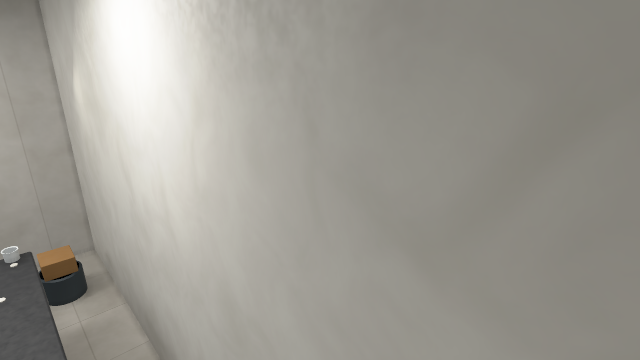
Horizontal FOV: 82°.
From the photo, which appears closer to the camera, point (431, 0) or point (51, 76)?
point (431, 0)

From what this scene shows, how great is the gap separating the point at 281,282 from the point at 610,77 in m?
0.995

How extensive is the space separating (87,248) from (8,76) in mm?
1935

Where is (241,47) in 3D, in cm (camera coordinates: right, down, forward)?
(-22.4, -37.9, 105.4)

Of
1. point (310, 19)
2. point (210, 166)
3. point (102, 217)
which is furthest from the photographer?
point (102, 217)

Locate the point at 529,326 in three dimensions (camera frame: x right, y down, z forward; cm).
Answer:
(34.7, 24.3, 61.1)

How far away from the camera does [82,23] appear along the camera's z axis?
2316mm

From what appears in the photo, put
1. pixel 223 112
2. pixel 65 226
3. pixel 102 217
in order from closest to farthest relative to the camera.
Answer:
pixel 223 112 < pixel 102 217 < pixel 65 226

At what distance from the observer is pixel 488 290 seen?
65.2cm

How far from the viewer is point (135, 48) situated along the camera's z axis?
170.6 centimetres

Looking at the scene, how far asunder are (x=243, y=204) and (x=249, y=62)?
477mm

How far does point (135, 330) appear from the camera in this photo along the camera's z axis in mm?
3174

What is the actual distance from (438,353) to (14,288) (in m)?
2.870

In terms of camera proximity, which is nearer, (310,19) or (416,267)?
(416,267)

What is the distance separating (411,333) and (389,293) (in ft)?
0.314

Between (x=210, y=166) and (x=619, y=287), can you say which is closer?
(x=619, y=287)

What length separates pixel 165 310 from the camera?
2.435m

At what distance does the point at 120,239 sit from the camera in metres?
3.009

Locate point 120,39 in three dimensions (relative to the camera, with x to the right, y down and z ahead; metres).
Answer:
(-0.994, -0.700, 1.836)

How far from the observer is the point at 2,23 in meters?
3.152

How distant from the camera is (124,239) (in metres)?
2.890

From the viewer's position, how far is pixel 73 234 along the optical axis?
405.1 centimetres

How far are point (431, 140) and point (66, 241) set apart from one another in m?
4.544
